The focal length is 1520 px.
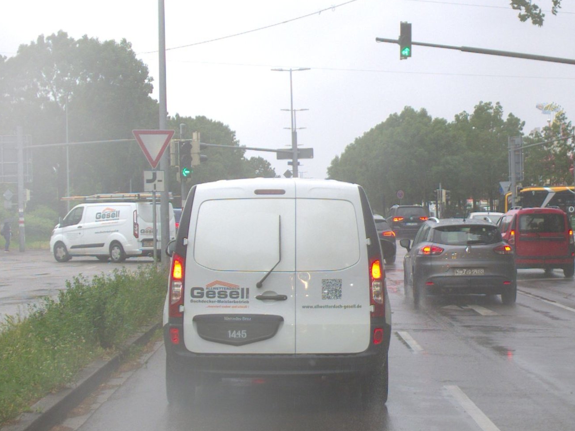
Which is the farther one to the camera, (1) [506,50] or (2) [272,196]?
(1) [506,50]

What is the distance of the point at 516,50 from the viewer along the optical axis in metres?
38.3

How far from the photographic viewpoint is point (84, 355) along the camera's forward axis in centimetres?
1307

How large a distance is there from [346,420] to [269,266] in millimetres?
1247

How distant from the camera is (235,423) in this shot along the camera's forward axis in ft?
36.3

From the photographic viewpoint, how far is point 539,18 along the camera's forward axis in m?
30.8

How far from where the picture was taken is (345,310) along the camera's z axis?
11063mm

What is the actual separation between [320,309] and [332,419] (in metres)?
0.81

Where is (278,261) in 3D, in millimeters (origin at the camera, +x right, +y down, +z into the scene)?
(-62, 331, 11036)

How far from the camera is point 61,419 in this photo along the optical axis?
1051 centimetres

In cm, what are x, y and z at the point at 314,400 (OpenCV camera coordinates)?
(20, 133, 1105)

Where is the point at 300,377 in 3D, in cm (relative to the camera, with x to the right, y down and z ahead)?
(9, 116, 1095)

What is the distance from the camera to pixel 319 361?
36.2ft

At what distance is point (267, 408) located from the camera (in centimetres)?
1104

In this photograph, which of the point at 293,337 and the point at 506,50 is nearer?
the point at 293,337

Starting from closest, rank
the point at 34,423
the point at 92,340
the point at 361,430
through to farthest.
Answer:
the point at 34,423
the point at 361,430
the point at 92,340

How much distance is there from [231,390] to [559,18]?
21.4m

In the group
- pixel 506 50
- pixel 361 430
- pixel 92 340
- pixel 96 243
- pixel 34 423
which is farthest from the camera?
pixel 96 243

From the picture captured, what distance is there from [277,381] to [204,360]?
0.56 metres

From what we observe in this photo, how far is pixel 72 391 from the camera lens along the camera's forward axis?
11544mm

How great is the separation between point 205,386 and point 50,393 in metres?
1.15

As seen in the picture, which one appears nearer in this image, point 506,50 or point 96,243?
point 506,50

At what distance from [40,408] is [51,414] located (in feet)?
1.06
